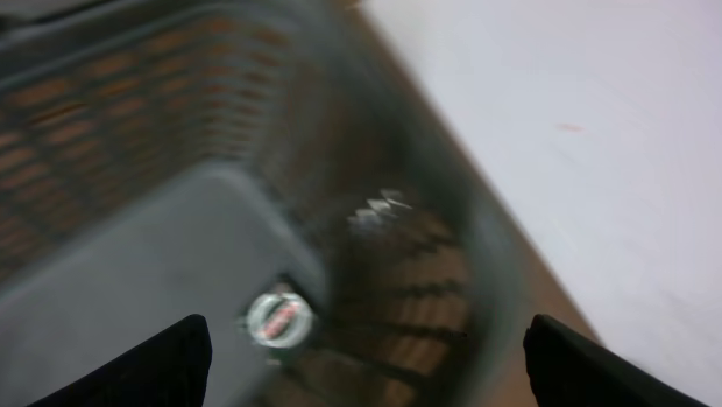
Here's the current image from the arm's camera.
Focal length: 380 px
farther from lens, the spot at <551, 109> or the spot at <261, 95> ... the spot at <551, 109>
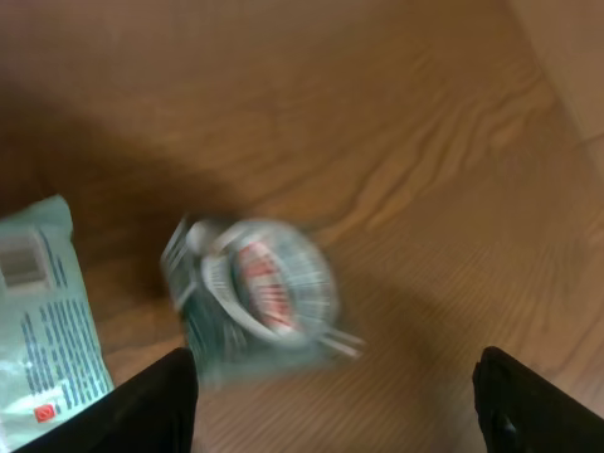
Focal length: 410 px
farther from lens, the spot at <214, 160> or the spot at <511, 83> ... the spot at <511, 83>
